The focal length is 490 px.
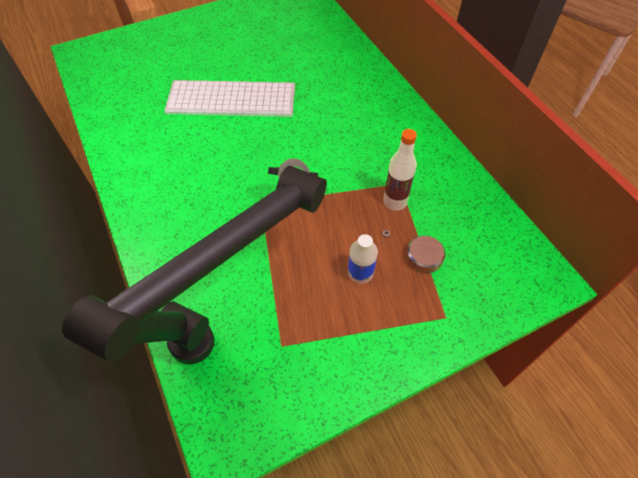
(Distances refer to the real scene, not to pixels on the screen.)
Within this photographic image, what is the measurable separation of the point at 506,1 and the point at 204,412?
1.695m

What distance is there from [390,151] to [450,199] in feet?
0.696

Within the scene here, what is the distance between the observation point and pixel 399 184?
1.127 meters

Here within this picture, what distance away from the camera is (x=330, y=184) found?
125.7cm

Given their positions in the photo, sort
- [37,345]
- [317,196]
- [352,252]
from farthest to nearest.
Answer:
[352,252] → [317,196] → [37,345]

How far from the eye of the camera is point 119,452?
3.168 ft

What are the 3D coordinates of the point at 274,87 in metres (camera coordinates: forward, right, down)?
(1.432, -0.130, -0.440)

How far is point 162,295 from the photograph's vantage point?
743mm

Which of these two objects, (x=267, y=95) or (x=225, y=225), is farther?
(x=267, y=95)

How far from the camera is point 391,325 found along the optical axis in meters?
1.049

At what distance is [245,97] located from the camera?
140.6cm

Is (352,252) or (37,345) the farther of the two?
(352,252)

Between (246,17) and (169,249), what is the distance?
0.909 metres

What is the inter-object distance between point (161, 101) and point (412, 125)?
718 mm

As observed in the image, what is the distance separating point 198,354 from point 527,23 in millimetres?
1563

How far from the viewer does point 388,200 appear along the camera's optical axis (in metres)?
1.193

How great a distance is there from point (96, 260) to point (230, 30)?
33.32 inches

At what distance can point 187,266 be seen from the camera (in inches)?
30.35

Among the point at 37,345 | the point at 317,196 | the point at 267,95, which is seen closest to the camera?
the point at 37,345

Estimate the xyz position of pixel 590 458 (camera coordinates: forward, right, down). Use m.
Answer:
(1.541, 0.846, 0.684)

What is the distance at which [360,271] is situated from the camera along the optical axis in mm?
1058

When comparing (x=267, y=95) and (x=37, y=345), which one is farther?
(x=267, y=95)

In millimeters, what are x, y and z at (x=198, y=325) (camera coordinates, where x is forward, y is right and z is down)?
(926, -224, 161)
